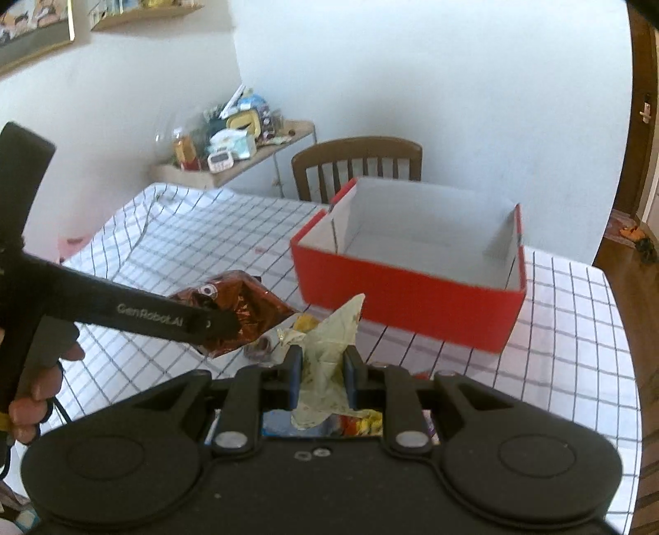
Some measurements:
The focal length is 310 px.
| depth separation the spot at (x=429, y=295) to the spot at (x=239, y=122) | 725 mm |
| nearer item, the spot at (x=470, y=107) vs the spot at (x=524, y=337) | The spot at (x=524, y=337) |
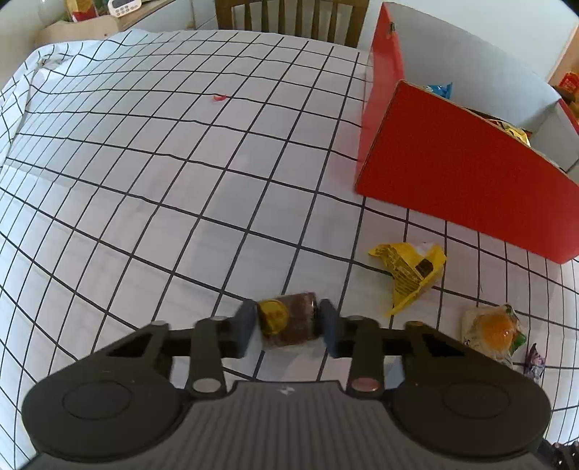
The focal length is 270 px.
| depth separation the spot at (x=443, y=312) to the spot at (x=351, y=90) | 100 mm |
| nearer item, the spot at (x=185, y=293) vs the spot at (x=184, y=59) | The spot at (x=185, y=293) |
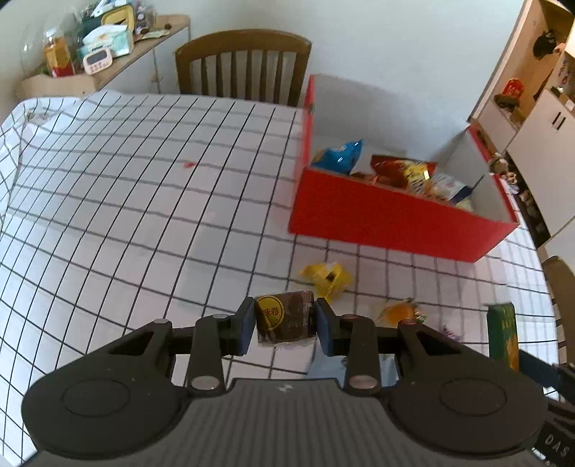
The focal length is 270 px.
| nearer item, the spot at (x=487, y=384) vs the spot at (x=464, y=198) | The spot at (x=487, y=384) |
